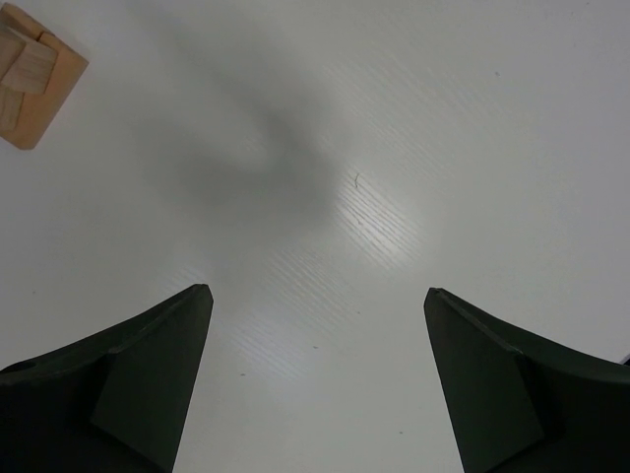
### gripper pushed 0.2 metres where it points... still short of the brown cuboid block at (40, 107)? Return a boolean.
false

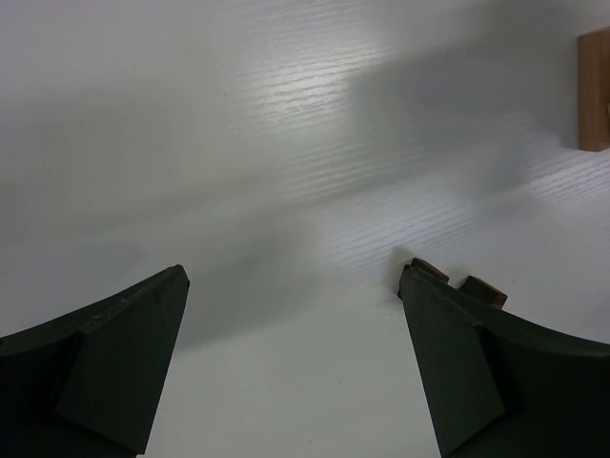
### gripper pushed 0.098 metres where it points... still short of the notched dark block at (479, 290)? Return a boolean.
false

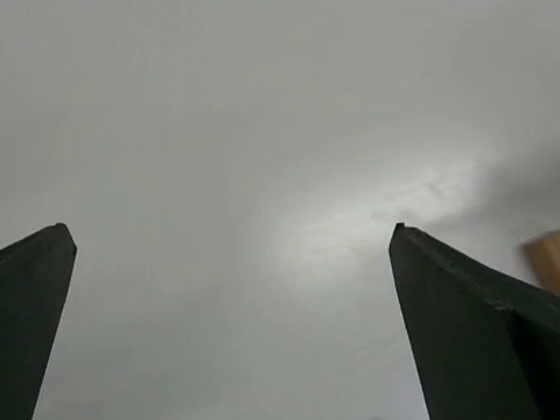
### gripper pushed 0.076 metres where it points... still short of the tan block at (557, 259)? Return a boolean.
true

